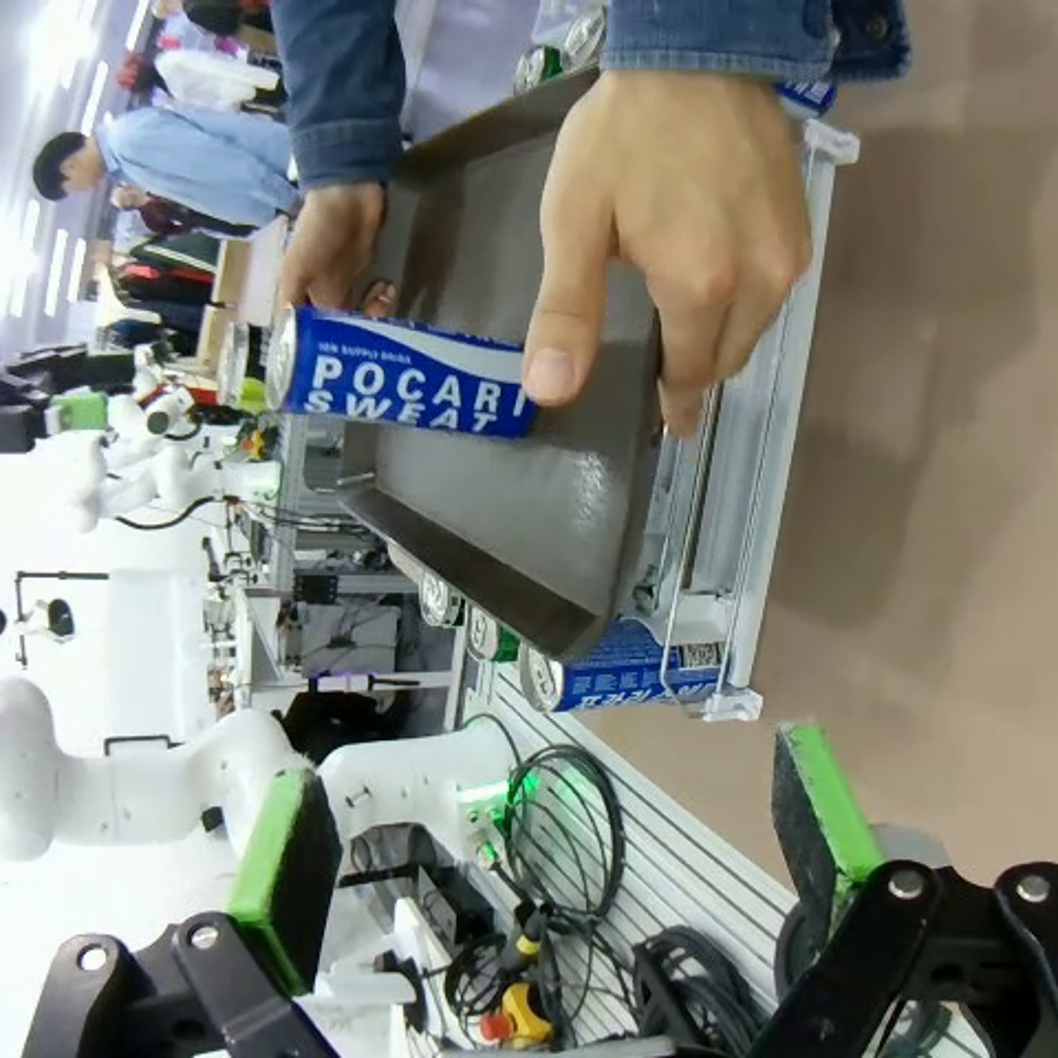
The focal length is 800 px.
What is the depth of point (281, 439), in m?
2.553
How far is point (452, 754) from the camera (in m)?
1.049
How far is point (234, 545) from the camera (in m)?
2.879
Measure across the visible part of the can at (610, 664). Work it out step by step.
True size: about 12.9 cm
Endpoints: (521, 671), (721, 656)
Size in pixels = sqrt((721 - 521)^2 + (671 - 656)^2) = 201 px
